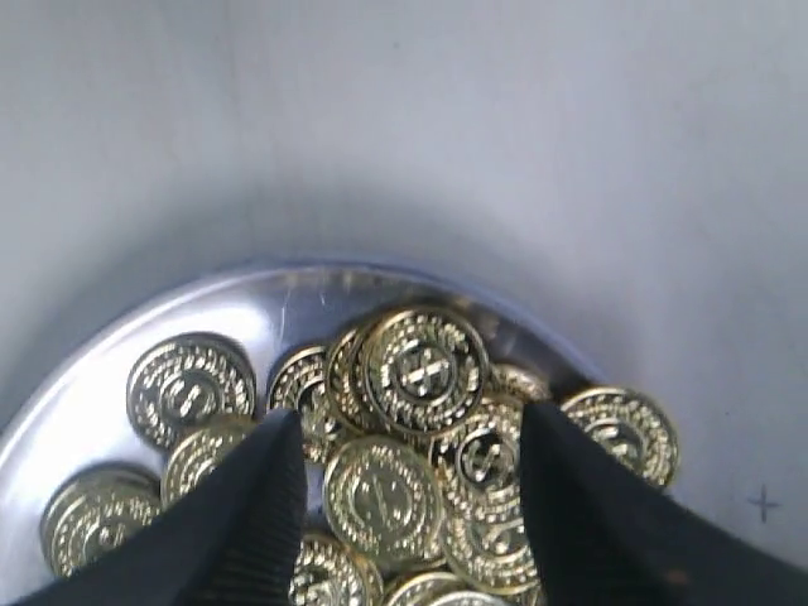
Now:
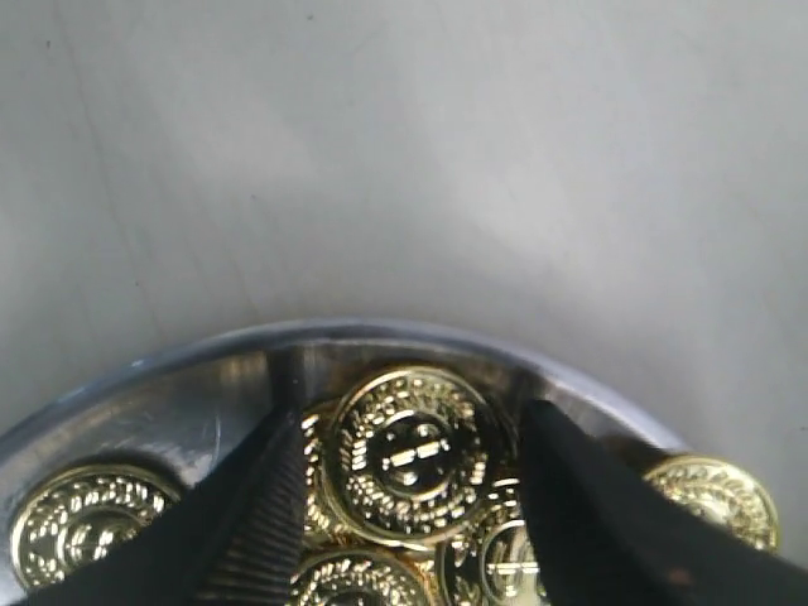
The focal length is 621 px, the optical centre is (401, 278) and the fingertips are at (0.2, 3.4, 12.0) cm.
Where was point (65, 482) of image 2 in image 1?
[174, 346]
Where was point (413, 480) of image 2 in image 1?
[424, 392]
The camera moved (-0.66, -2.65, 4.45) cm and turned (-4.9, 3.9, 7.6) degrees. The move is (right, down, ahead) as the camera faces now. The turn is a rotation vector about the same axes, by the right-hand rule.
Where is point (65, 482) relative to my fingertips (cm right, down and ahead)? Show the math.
Match in image 1: (174, 346)
Lens distortion: small
Without the rotation = (174, 346) rotated by (4.9, -3.9, -7.6) degrees = (135, 327)
Parallax in y = 327 - 482 = -155 px
Pixels from centre = 327 - 278 = 49 px
Depth = (focal length * move down - pixels from centre * move ahead) / parallax = (621 * (-2.65) - 49 * 4.45) / (-155) = (-1645.65 - 218.05) / (-155) = -1863.7 / (-155) = 12.0 cm
Right of the camera = (x - centre x) * depth / focal length = (65 - 401) * 12.0 / 621 = -6.5 cm
Down from the camera = (y - centre y) * depth / focal length = (482 - 278) * 12.0 / 621 = 3.9 cm
From the fingertips = (right, down, depth) - fingertips = (-6.5, 3.9, 12.0) - (0.2, 3.4, 12.0) = (-6.7, 0.5, 0.0) cm
Between the fingers? no
